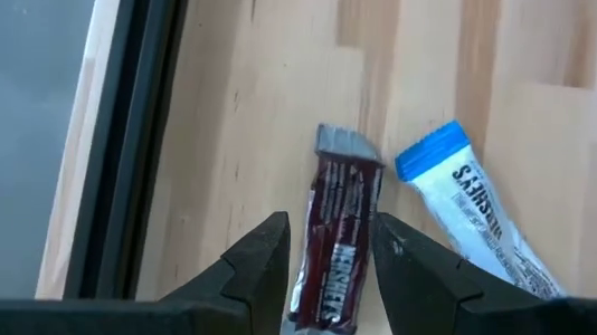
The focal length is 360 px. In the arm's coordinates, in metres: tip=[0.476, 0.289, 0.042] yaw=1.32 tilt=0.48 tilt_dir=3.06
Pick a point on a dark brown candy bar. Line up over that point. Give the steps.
Dark brown candy bar: pixel (335, 248)
Where the gripper would land: (335, 227)
Gap right in the image ≈ 0.000 m
Gap up in the image ≈ -0.007 m
Image right, in the arm's axes = (cos(yaw), sin(yaw)) = (cos(1.32), sin(1.32)) = (0.248, 0.969)
Image up, in the arm's axes = (-sin(yaw), cos(yaw)) = (-0.969, 0.248)
Move = gap right × image right + gap up × image up = 0.000 × (0.248, 0.969) + (-0.007) × (-0.969, 0.248) = (0.007, -0.002) m
New position = tip + move = (0.476, 0.289) + (0.007, -0.002) = (0.483, 0.287) m
Length of the move = √(0.007² + (-0.002)²) = 0.007 m
Lined up to begin with (within 0.02 m)? 0.007 < 0.02, so yes
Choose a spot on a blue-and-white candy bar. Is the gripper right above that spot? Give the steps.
Blue-and-white candy bar: pixel (479, 216)
Where the gripper would land: (335, 227)
Gap right in the image ≈ 0.054 m
Gap up in the image ≈ 0.004 m
Image right, in the arm's axes = (cos(yaw), sin(yaw)) = (cos(1.32), sin(1.32)) = (0.248, 0.969)
Image up, in the arm's axes = (-sin(yaw), cos(yaw)) = (-0.969, 0.248)
Move = gap right × image right + gap up × image up = 0.054 × (0.248, 0.969) + 0.004 × (-0.969, 0.248) = (0.010, 0.053) m
New position = tip + move = (0.476, 0.289) + (0.010, 0.053) = (0.486, 0.342) m
Length of the move = √(0.010² + 0.053²) = 0.054 m
Lined up (within 0.02 m)? 0.054 ≥ 0.02, so no
